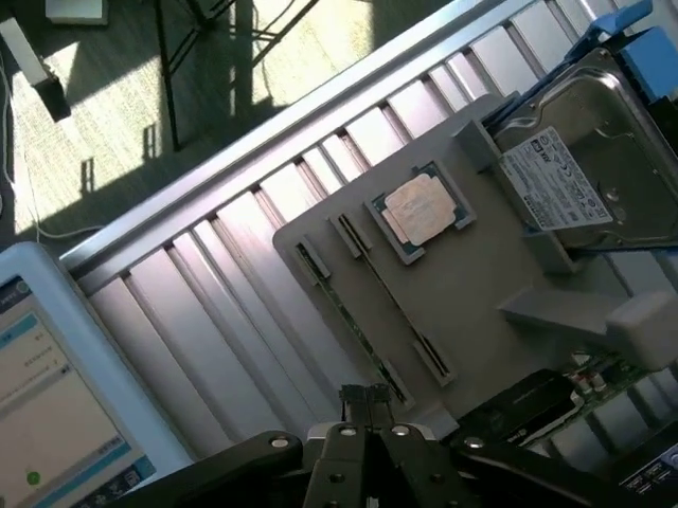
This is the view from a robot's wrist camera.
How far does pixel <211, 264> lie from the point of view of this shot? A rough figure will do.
Roughly 32 cm
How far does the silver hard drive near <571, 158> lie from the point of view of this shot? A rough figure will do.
Roughly 22 cm
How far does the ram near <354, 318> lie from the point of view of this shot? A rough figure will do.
Roughly 31 cm
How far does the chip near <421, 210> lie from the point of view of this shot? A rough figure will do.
Roughly 30 cm
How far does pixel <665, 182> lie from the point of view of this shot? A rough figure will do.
Roughly 18 cm
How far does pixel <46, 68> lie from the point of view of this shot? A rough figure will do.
Roughly 109 cm
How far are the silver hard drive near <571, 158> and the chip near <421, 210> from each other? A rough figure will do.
Roughly 11 cm
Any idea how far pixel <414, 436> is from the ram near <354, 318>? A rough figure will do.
Roughly 21 cm
